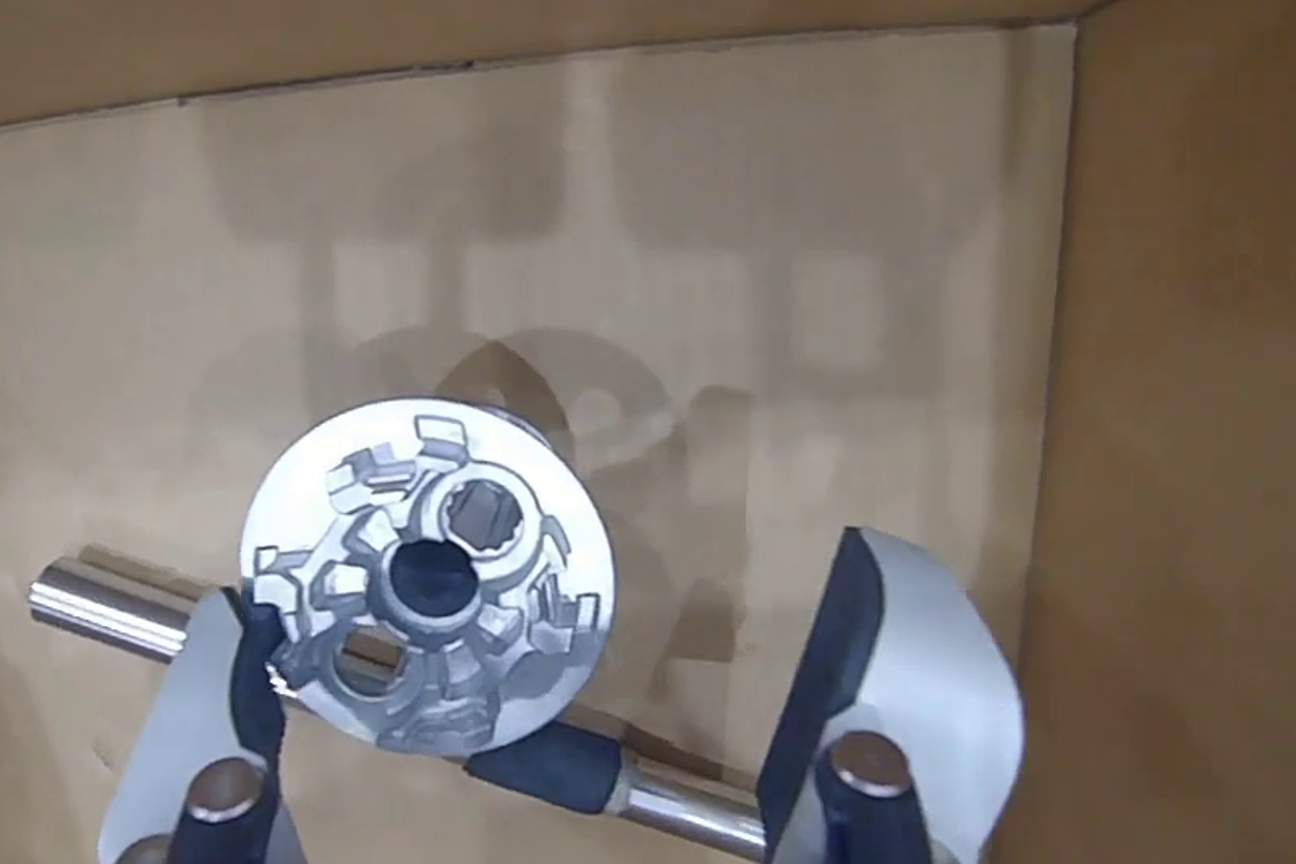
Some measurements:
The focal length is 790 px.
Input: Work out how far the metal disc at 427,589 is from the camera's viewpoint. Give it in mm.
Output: I'd estimate 126 mm.
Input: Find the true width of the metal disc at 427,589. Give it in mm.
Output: About 51 mm.
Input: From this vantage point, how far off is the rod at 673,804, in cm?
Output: About 18.3 cm.
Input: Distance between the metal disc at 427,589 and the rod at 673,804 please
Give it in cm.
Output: approx 9.1 cm
